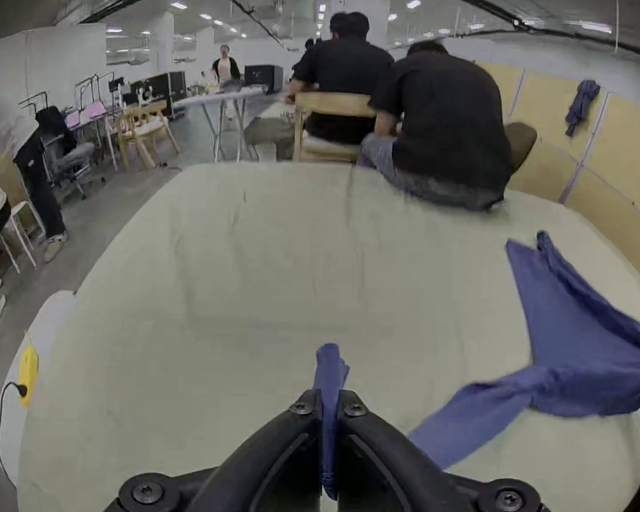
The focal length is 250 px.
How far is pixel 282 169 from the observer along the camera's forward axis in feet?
2.608

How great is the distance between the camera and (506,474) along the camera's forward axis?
0.554 feet

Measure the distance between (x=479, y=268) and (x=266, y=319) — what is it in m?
0.431

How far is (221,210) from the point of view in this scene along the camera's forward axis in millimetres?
577

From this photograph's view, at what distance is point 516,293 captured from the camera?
1.343 feet

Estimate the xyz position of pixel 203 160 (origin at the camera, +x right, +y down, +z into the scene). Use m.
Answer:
(-1.210, -1.016, 2.372)

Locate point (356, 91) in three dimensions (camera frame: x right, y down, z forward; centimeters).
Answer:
(14.9, -73.3, 97.5)

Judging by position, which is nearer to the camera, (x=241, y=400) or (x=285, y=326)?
(x=241, y=400)

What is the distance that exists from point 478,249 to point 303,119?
105.0cm

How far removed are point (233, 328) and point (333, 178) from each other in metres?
0.556

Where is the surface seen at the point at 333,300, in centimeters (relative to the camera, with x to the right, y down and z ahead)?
(2.0, 6.8, 38.5)

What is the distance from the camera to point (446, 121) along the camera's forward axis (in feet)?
1.939

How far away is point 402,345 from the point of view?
325 mm

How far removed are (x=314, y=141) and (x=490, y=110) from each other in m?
0.871

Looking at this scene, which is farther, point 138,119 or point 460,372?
point 138,119

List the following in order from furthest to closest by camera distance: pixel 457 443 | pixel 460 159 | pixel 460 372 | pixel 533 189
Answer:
pixel 533 189 > pixel 460 159 > pixel 460 372 > pixel 457 443

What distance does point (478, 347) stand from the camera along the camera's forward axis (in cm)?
31.8

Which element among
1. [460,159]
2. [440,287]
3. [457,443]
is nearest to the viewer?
[457,443]

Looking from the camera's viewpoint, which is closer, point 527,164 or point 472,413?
point 472,413

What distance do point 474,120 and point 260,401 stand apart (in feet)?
2.714

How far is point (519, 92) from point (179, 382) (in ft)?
9.795

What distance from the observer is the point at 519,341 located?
323 mm

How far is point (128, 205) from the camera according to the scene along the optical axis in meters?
1.666
